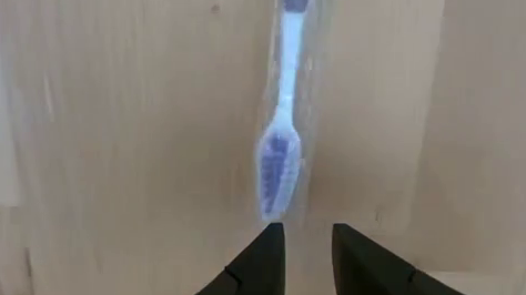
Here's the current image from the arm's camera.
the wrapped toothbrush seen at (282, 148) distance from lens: 4.7 inches
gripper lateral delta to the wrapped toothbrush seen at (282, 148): left 0.4 inches
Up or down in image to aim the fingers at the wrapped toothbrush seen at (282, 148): up
